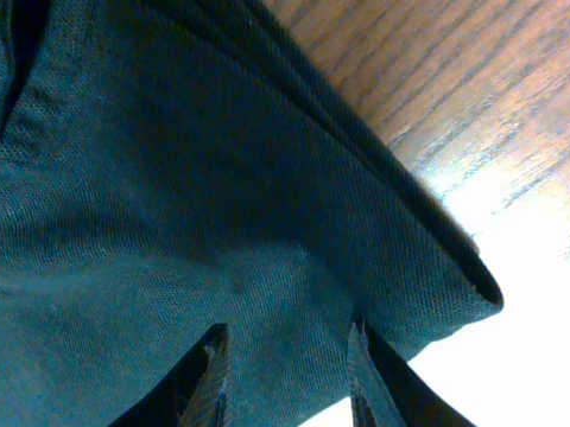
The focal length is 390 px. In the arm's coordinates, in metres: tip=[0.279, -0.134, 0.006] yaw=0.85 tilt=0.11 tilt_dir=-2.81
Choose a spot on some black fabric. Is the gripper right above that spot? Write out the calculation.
Black fabric: at (181, 199)
Spot straight below the gripper: (293, 305)
Offset right in the image ≈ -0.031 m
Offset up in the image ≈ 0.031 m
Image right, in the arm's axes = (cos(yaw), sin(yaw)) = (cos(0.85), sin(0.85)) = (0.660, 0.751)
Image up, in the arm's axes = (-sin(yaw), cos(yaw)) = (-0.751, 0.660)
Move = offset right × image right + offset up × image up = -0.031 × (0.660, 0.751) + 0.031 × (-0.751, 0.660) = (-0.044, -0.003) m
Target = tip + move = (0.279, -0.134) + (-0.044, -0.003) = (0.235, -0.137) m
Length of the move = √((-0.044)² + (-0.003)²) = 0.044 m
Lined up (within 0.02 m)? 0.044 ≥ 0.02, so no
